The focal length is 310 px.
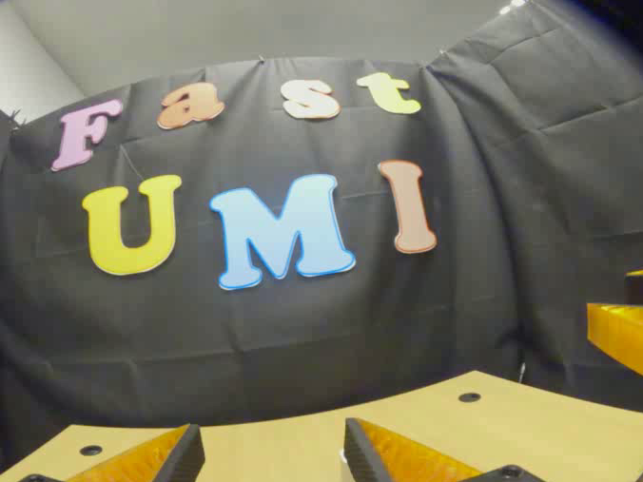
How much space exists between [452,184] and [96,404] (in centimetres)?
148.3

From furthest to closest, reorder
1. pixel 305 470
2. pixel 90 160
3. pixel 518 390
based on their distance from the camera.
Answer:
pixel 90 160
pixel 518 390
pixel 305 470

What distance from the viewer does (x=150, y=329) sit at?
74.9cm

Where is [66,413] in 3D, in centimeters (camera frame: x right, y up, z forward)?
(-83.8, -62.5, 58.0)

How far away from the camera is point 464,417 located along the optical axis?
0.52 m

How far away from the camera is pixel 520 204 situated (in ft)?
3.11

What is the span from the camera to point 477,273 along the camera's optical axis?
3.148ft

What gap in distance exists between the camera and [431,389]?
733 millimetres

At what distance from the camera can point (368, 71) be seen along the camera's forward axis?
117.9 cm

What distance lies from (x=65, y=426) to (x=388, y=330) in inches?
46.30

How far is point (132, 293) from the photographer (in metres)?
0.77

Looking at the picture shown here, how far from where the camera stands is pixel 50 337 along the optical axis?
655mm

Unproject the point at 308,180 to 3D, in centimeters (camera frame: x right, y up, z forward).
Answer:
(-3.6, 22.1, 95.4)

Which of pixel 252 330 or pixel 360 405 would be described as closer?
pixel 360 405

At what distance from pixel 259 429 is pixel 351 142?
1.04 meters

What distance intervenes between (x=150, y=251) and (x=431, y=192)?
0.96 metres

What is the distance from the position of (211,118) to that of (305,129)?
13.90 inches

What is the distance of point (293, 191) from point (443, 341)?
72.6 cm

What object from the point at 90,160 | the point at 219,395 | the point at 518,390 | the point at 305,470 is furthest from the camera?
the point at 90,160

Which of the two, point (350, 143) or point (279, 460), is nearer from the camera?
point (279, 460)

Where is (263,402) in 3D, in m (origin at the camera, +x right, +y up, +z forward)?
(-0.156, -0.526, 0.750)

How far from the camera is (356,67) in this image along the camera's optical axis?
1178mm
